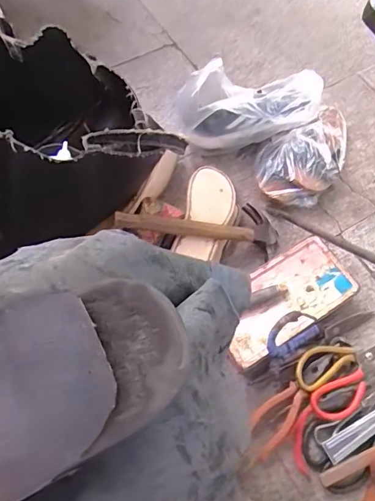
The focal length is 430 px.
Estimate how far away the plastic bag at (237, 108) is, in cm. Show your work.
Opposite edges: (177, 95), (317, 114)
Actual size across the view: about 26.2 cm
Size in the image = sqrt((317 - 177)^2 + (114 - 95)^2) = 141 px
Depth = focal length * actual size / size in the image = 430 * 26.2 / 141 = 79.9 cm
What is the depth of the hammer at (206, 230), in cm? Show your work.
Opposite edges: (117, 212), (277, 248)
Actual size across the view: about 27.8 cm
Size in the image = sqrt((277 - 117)^2 + (248 - 212)^2) = 164 px
Depth = focal length * actual size / size in the image = 430 * 27.8 / 164 = 72.9 cm
